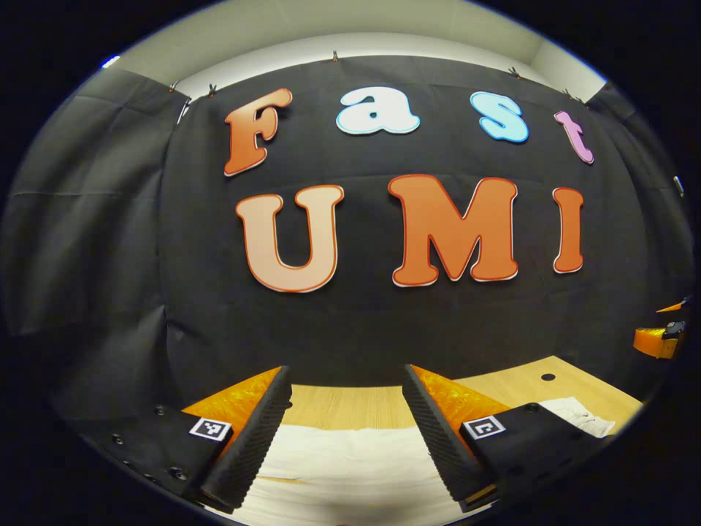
Need depth of the spot at [433, 295] from the camera. Don't use digits.
Fifty-nine centimetres.
From this vantage point, how far off is the spot at [247, 242]? Don't use digits.
Sixty centimetres.
What's the camera's distance to the spot at [493, 267]? Don't use digits.
Fifty-four centimetres.
Any idea how far the spot at [273, 134] is from the spot at [493, 267]? Don't use digits.
Seventy-four centimetres.
